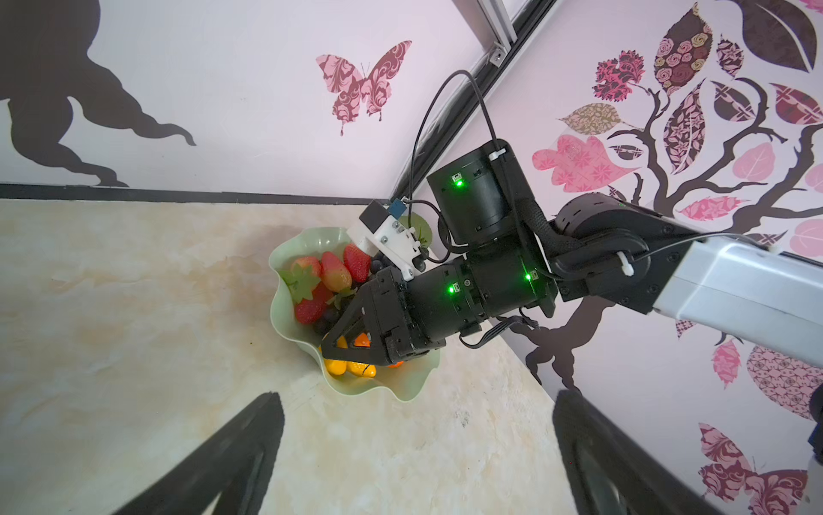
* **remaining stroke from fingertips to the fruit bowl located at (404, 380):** 0.162 m
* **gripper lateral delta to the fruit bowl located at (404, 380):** left: 0.010 m
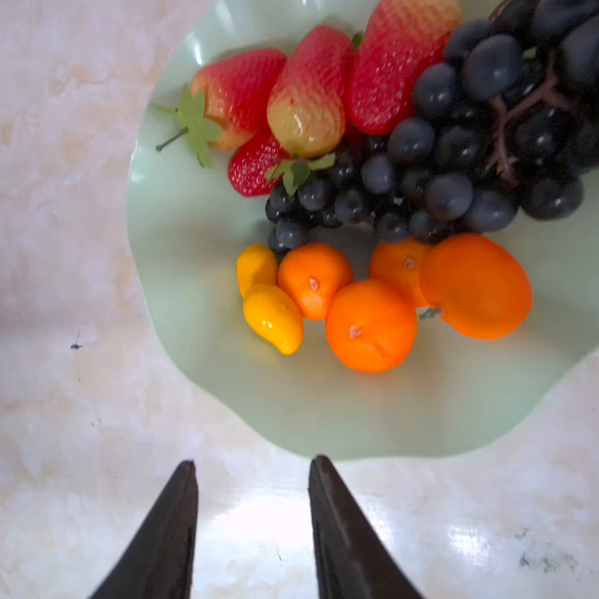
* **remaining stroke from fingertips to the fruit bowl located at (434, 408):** 0.049 m
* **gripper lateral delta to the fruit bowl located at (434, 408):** right: 0.083 m
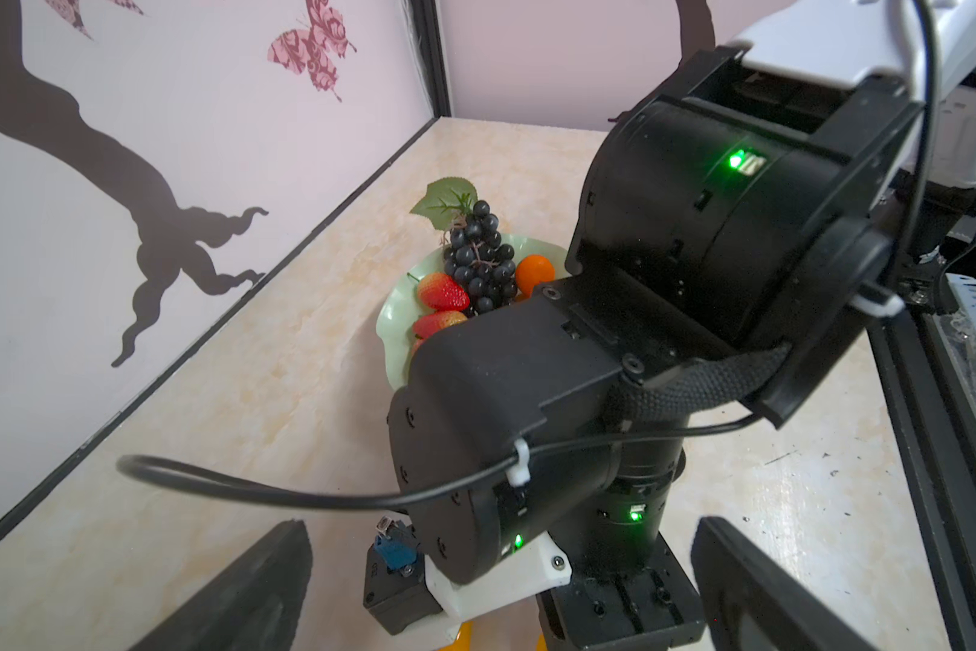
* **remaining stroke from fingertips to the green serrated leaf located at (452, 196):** 0.396 m
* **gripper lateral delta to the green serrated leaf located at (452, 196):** left: 0.044 m
